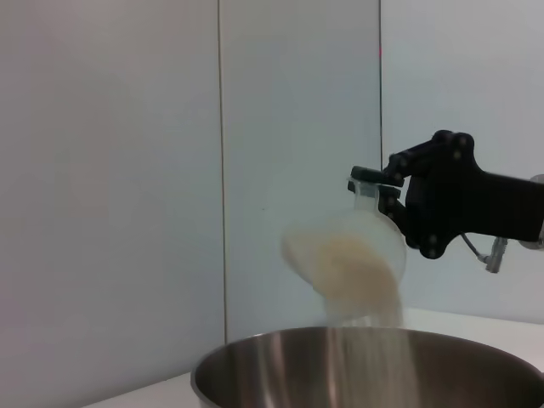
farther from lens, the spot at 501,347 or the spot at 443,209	the spot at 501,347
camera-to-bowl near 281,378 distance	400 mm
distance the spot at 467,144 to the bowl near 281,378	219 mm
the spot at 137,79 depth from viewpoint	581 mm
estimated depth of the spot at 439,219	356 mm
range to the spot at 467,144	344 mm
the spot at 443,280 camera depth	892 mm
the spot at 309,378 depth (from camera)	407 mm
